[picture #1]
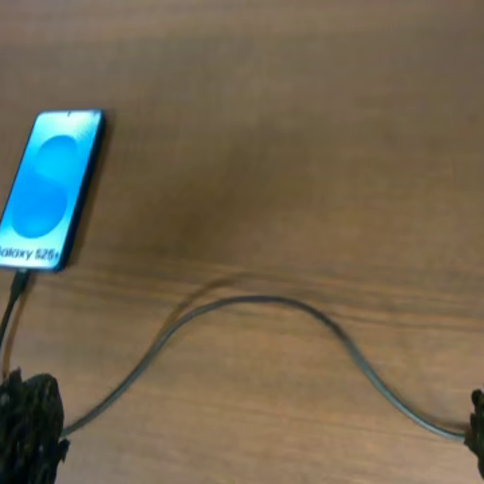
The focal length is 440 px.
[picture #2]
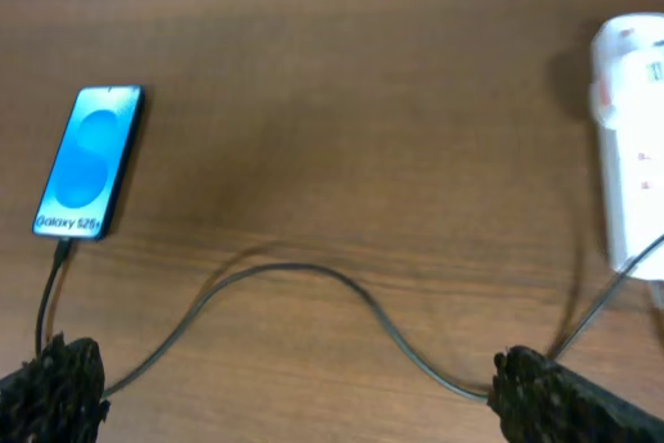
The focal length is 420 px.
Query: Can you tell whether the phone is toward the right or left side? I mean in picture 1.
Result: Left.
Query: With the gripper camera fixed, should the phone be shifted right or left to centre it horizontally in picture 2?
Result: Right.
